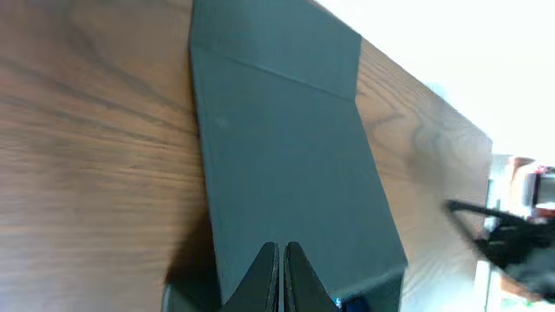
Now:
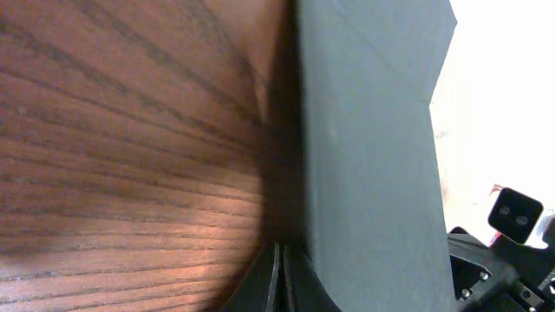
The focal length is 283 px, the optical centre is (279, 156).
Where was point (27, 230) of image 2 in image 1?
[54, 199]
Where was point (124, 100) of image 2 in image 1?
[93, 127]
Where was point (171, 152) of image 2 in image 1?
[127, 153]
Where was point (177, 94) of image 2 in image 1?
[123, 120]
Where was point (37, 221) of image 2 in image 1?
[58, 194]
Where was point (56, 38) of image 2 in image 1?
[54, 103]
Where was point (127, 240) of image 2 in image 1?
[110, 206]
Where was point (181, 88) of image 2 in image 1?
[125, 116]
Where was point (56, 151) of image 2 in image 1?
[62, 157]
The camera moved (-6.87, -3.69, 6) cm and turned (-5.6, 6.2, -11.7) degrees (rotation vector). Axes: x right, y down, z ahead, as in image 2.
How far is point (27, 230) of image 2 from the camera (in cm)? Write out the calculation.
Match in image 1: (54, 199)
Lens distortion: small
Corrected for the turn = (54, 199) rotated by (5.6, -6.2, 11.7) degrees = (-2, 120)
Parallax in y = 120 - 230 = -110 px
Pixels from centre = 120 - 156 = -36 px
Depth = (focal length * move down - pixels from centre * move ahead) / parallax = (283 * (-3.69) - (-36) * 6) / (-110) = (-1044.27 - (-216)) / (-110) = -828.27 / (-110) = 7.5 cm
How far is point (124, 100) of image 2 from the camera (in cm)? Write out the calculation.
Match in image 1: (93, 127)
Lens distortion: small
Corrected for the turn = (93, 127) rotated by (5.6, -6.2, 11.7) degrees = (55, 50)
Parallax in x = 55 - 124 = -69 px
Pixels from centre = 55 - 279 = -224 px
Depth = (focal length * move right - pixels from centre * move ahead) / parallax = (283 * (-6.87) - (-224) * 6) / (-69) = (-1944.21 - (-1344)) / (-69) = -600.21 / (-69) = 8.7 cm
